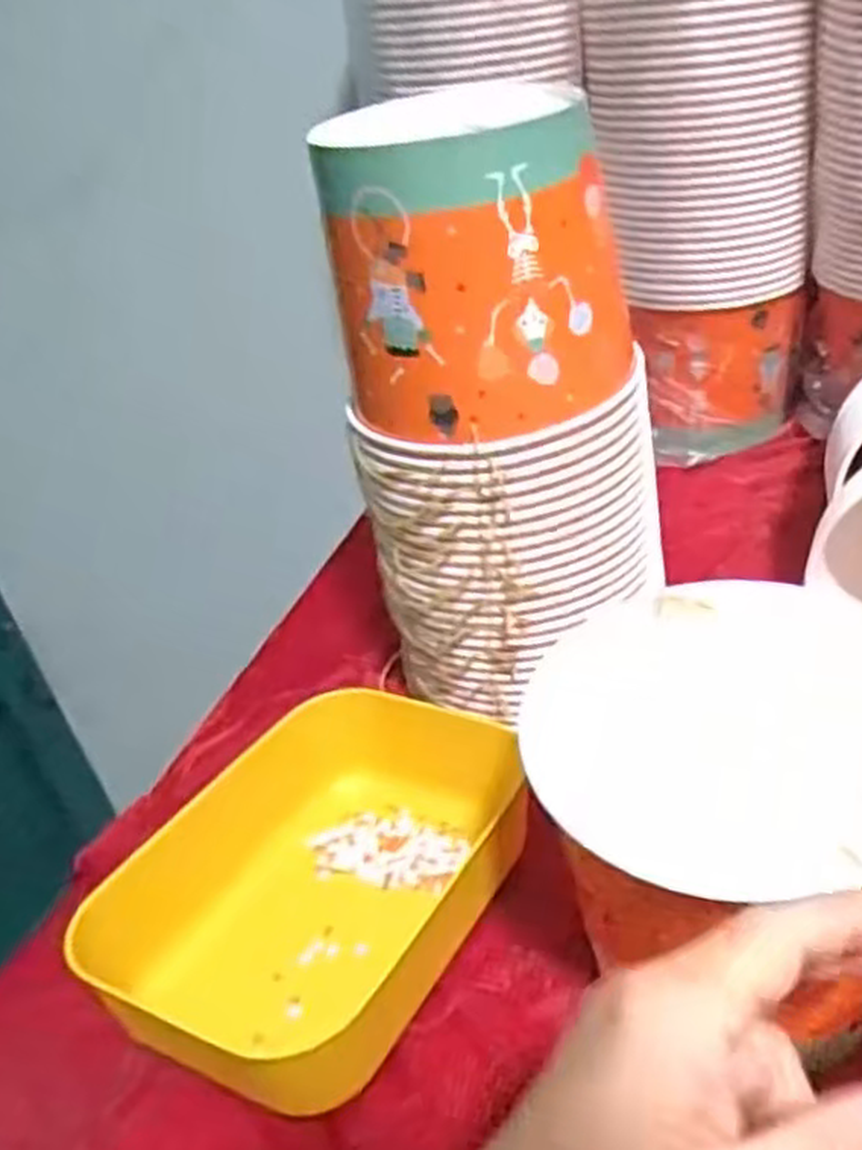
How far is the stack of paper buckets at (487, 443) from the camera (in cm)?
51.5
